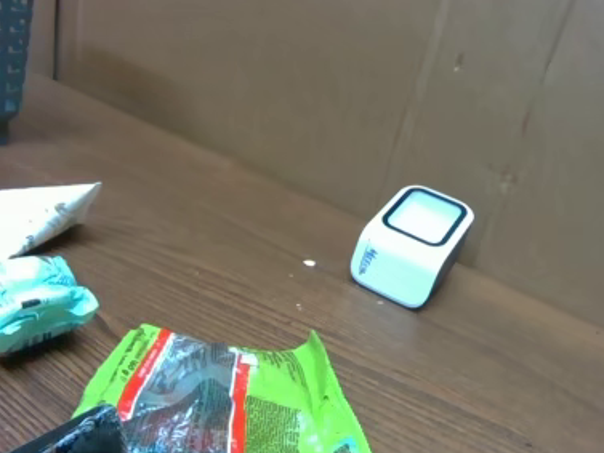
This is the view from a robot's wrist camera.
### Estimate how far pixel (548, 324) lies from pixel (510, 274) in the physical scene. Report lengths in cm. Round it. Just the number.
9

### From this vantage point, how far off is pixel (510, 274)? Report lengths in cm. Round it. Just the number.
61

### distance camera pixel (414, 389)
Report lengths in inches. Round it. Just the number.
16

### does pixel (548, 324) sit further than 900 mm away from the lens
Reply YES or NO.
NO

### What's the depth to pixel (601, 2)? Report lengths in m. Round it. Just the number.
0.50

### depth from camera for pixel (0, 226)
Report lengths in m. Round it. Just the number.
0.44

